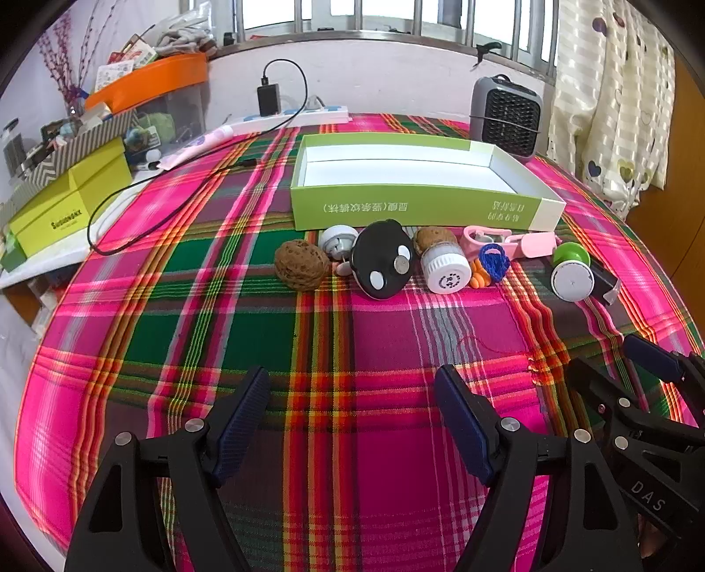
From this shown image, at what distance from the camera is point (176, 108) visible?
363 millimetres

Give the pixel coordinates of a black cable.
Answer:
(181, 207)

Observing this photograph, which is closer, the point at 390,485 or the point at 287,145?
the point at 390,485

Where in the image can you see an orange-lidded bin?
(149, 83)

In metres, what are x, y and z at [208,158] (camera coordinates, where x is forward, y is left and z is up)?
(0.335, 0.222, 0.217)

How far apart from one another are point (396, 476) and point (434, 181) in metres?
0.26

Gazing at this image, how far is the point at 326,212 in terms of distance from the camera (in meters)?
0.18

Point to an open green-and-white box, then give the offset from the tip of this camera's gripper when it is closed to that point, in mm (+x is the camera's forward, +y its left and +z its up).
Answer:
[414,206], offset (53, -45, 101)

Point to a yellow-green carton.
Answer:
(66, 206)

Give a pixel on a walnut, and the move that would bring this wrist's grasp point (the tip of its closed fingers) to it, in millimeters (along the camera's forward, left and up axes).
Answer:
(301, 263), offset (8, 26, 53)

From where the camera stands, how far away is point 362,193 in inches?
6.83

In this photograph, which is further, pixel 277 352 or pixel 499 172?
pixel 499 172

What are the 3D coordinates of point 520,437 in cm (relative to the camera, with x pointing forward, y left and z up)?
(6.2, -5.0, -4.1)

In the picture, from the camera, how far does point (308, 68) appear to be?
0.46 m

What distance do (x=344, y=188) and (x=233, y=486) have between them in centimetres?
17.9

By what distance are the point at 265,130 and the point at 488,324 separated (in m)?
0.50

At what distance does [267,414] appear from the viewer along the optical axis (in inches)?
4.27

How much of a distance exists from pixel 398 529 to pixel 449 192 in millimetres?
199

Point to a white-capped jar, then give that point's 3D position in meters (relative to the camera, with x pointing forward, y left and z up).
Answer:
(445,268), at (0.138, -0.050, 0.016)

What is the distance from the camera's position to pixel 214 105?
48.7cm

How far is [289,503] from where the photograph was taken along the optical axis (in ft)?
0.27

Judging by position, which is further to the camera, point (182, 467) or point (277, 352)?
point (277, 352)

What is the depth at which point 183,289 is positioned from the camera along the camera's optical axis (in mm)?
158
